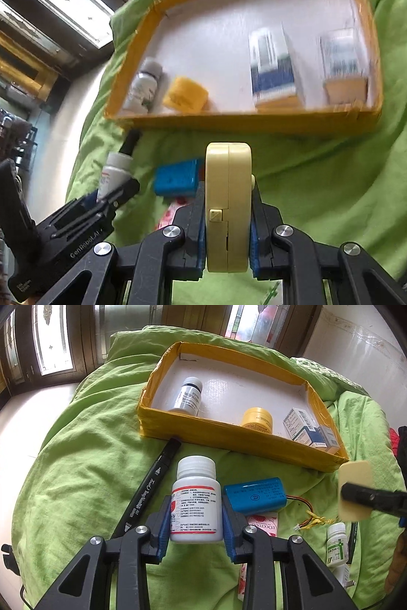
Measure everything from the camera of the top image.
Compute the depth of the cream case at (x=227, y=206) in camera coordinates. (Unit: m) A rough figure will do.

0.09

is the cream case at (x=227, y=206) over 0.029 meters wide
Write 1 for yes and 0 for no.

0

